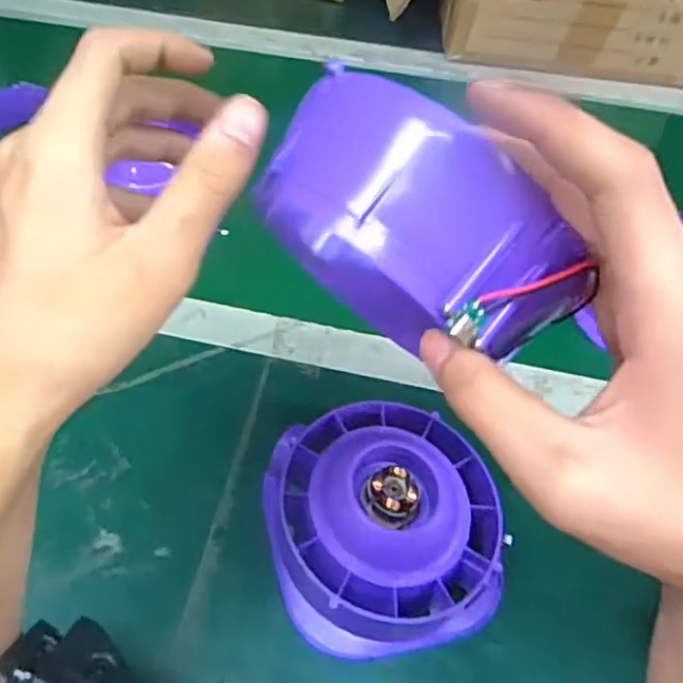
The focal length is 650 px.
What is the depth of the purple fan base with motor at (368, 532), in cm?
38.6
